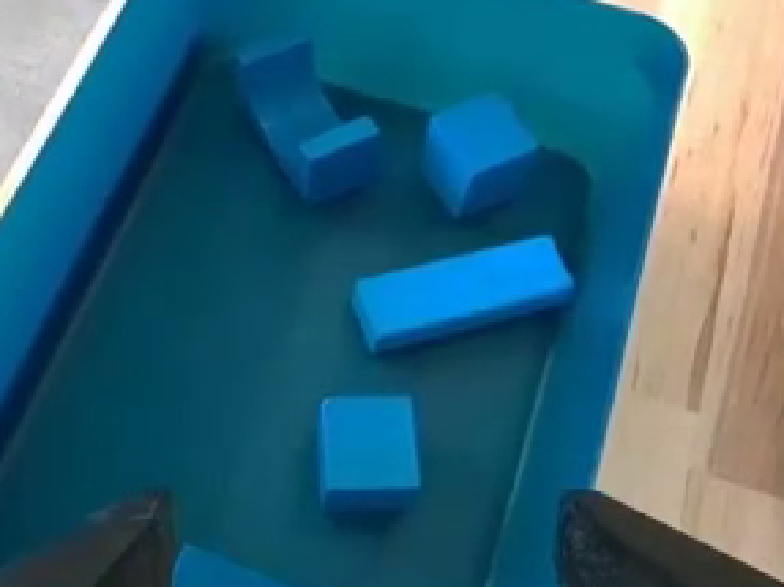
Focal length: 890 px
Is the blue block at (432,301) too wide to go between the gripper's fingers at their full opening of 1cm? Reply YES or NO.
YES.
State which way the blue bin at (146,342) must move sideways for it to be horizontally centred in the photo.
right
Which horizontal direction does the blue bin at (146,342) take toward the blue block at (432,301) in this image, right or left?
right
